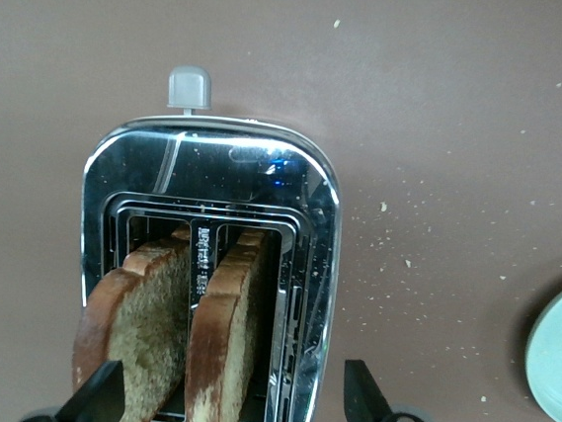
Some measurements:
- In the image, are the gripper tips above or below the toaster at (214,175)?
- In the image, the gripper tips are below the toaster at (214,175).
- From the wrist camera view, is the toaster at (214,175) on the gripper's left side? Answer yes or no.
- Yes
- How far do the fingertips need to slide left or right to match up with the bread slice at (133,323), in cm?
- Approximately 5.7 cm left.
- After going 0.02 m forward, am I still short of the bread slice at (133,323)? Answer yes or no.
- Yes
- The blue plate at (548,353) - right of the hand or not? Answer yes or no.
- Yes
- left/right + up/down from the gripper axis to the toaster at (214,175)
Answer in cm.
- Shift 1.3 cm left and 8.5 cm up.
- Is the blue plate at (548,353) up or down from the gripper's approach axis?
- Go down.
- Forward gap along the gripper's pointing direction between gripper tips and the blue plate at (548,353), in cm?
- Still 22.7 cm.
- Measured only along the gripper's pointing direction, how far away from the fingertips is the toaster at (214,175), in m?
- It's 0.048 m.
